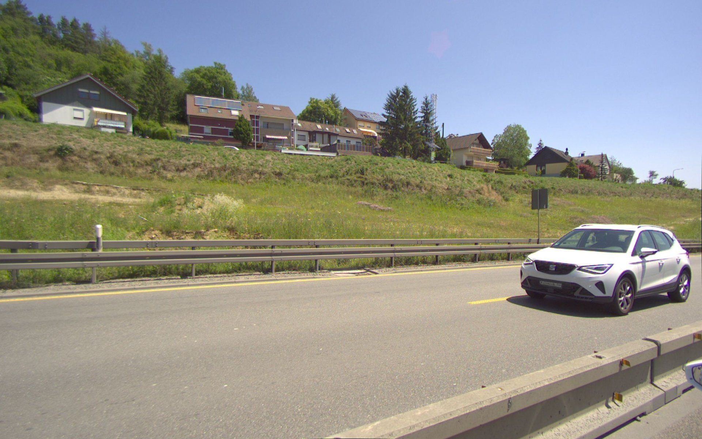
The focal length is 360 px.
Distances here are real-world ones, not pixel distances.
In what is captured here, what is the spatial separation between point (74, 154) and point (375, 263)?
34261 mm

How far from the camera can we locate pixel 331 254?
1037 cm

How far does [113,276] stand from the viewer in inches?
317

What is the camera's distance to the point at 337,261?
41.7ft

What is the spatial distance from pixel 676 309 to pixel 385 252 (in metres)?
6.85

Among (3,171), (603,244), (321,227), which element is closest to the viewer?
(603,244)

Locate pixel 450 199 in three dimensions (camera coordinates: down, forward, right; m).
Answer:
(-2.42, 39.90, 10.72)

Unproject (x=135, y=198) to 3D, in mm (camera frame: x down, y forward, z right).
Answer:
(-1809, 28324, -17200)

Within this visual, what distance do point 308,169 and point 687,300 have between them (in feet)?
129

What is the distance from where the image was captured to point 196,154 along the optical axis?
130ft

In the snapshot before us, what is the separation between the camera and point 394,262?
1186 centimetres

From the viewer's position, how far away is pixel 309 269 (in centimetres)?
1009

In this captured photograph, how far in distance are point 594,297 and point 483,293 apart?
2.15 meters

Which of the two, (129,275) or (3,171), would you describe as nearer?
(129,275)

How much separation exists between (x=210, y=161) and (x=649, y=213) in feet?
198

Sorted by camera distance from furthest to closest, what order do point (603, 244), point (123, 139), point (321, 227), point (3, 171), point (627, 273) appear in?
point (123, 139) → point (3, 171) → point (321, 227) → point (603, 244) → point (627, 273)

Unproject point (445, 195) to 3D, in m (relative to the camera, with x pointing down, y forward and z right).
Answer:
(-2.86, 40.72, 10.44)

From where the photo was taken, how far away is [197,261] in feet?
29.6

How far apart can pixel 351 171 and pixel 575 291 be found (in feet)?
120

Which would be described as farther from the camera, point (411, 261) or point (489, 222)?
point (489, 222)

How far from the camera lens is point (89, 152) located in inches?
1318

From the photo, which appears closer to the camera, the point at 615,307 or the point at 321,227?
the point at 615,307

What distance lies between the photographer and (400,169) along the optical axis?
4418 centimetres
